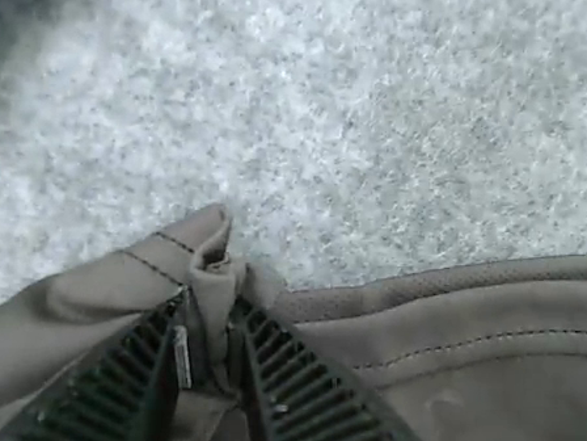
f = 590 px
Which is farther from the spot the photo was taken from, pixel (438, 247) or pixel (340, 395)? I think pixel (438, 247).
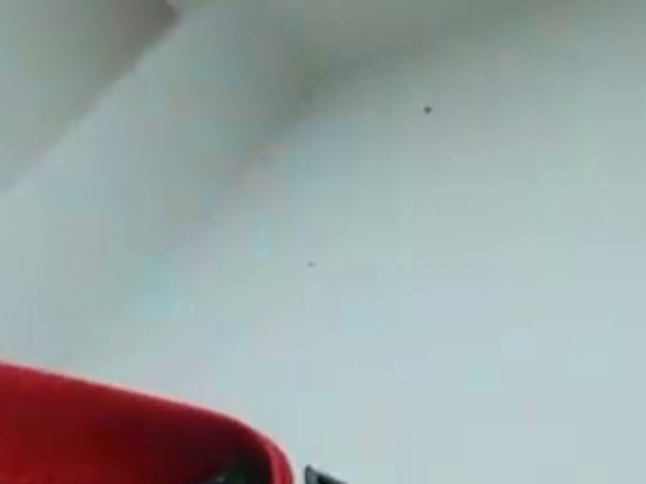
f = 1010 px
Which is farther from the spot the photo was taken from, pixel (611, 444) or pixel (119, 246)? I think pixel (119, 246).
